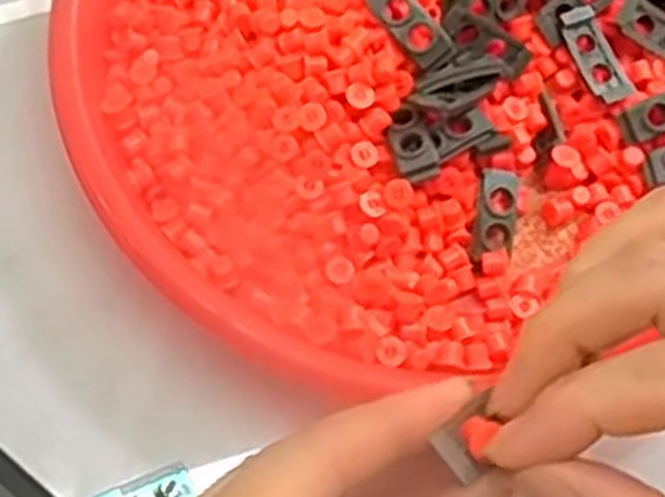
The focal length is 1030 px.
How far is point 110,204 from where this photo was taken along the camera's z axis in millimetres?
315

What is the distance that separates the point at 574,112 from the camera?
1.197ft

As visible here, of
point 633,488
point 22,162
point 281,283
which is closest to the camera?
point 633,488

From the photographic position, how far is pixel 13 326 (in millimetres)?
329

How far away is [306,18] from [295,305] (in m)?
0.100

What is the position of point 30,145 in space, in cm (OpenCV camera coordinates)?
(-10.7, -3.6, 35.6)

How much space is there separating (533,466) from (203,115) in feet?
0.562

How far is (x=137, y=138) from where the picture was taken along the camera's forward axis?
13.39 inches

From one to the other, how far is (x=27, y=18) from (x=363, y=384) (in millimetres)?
187

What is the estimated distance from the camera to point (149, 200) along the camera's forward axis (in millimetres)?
339

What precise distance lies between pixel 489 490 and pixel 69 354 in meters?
0.159

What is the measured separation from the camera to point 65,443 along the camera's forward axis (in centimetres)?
31.7

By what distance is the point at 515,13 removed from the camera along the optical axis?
0.363 metres

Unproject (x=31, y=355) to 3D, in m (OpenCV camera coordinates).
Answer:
(-0.097, 0.035, 0.326)

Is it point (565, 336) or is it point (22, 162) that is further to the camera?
point (22, 162)

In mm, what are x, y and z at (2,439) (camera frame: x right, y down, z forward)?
(-102, 59, 311)

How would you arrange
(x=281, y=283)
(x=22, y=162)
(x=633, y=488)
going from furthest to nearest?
(x=22, y=162) → (x=281, y=283) → (x=633, y=488)

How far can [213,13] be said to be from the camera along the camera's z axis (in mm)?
351

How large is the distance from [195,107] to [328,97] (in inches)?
1.73

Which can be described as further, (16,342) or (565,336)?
(16,342)

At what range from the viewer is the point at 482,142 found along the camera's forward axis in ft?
1.124

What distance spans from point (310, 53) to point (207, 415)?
0.123 meters
